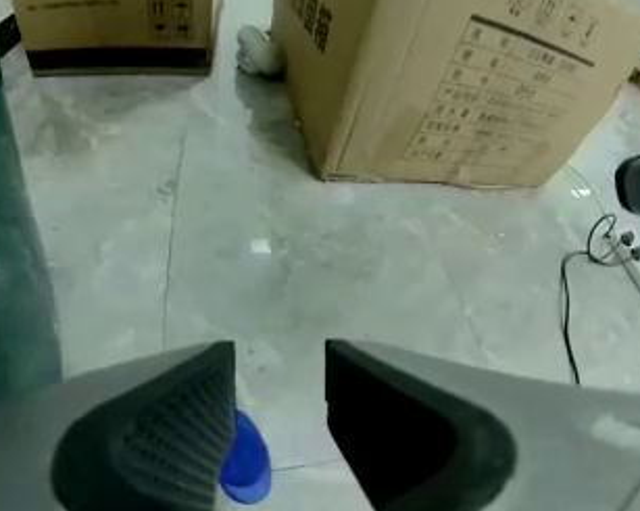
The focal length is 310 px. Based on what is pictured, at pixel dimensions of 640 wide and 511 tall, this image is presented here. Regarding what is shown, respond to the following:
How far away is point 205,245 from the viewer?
1.311ft

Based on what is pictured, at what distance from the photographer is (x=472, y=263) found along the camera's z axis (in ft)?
1.636

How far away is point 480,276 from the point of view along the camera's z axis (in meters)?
0.488

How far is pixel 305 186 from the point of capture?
0.499m

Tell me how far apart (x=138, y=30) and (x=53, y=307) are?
0.581 metres

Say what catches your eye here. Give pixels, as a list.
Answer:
- blue bottle (244, 457)

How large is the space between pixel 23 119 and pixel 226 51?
1.737 ft

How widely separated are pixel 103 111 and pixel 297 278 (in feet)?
1.620

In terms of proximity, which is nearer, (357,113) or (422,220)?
(357,113)

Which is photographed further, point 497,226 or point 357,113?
point 497,226

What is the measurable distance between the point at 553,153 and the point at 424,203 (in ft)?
1.016

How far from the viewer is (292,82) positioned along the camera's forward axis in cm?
58.1

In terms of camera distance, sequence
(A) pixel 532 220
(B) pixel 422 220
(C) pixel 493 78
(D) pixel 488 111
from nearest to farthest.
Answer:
1. (C) pixel 493 78
2. (D) pixel 488 111
3. (B) pixel 422 220
4. (A) pixel 532 220

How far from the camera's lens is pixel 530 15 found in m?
0.300

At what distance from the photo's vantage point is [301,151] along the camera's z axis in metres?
0.542

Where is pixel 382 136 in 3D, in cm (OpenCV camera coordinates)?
(9.6, -17.2, 44.5)

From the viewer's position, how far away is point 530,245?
22.01 inches

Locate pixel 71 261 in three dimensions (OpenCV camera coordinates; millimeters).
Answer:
(-310, 19, 332)
